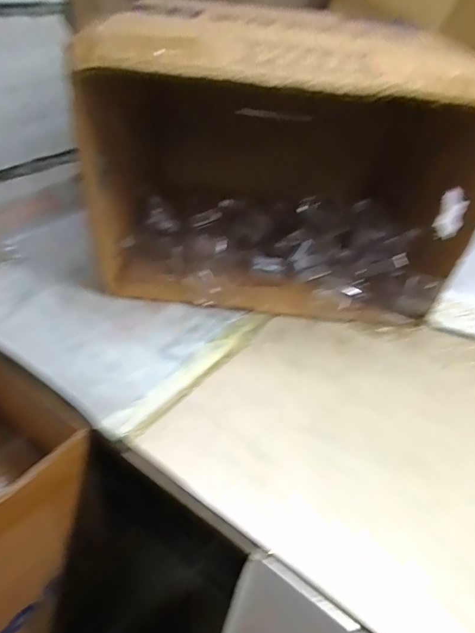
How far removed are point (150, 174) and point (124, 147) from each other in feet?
0.246

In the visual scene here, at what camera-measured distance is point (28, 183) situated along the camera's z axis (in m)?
0.767

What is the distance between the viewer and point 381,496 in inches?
17.69

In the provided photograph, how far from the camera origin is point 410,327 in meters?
0.676

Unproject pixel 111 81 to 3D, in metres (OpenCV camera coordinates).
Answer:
(-0.155, -0.285, 0.529)

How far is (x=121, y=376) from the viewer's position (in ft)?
1.715

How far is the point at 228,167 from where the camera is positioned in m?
0.823

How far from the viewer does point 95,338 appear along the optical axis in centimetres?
57.4

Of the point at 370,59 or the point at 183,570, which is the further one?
the point at 183,570

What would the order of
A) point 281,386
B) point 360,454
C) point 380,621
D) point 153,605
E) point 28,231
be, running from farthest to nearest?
point 153,605
point 28,231
point 281,386
point 360,454
point 380,621

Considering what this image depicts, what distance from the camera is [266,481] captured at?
45.1cm

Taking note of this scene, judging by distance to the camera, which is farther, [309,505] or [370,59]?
[370,59]

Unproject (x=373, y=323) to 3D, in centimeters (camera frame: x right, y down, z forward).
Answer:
(22.7, 1.5, 67.9)

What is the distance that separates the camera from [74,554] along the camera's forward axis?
747 millimetres

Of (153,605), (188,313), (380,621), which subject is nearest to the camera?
(380,621)

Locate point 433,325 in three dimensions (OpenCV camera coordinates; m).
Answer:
(0.332, 0.019, 0.692)

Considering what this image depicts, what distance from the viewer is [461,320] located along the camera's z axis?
0.714 m

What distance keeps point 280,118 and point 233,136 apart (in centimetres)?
10.3

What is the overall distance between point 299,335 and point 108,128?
1.339ft

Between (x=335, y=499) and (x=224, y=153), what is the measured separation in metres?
0.639

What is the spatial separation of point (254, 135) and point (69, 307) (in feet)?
1.549

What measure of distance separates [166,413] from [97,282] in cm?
27.9

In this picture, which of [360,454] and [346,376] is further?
[346,376]
